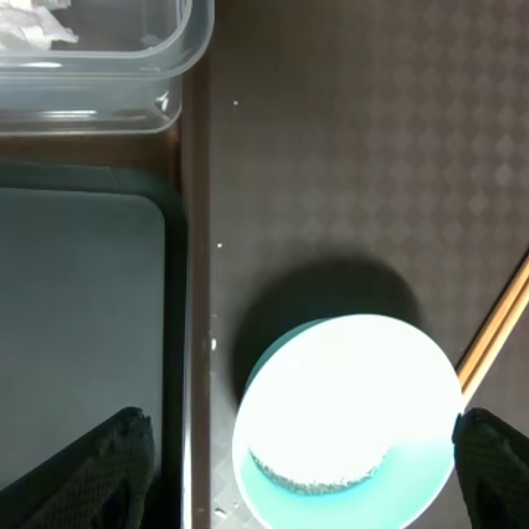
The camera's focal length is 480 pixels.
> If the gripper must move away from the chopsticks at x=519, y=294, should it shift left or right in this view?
left
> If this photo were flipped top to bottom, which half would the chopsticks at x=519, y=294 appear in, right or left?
right
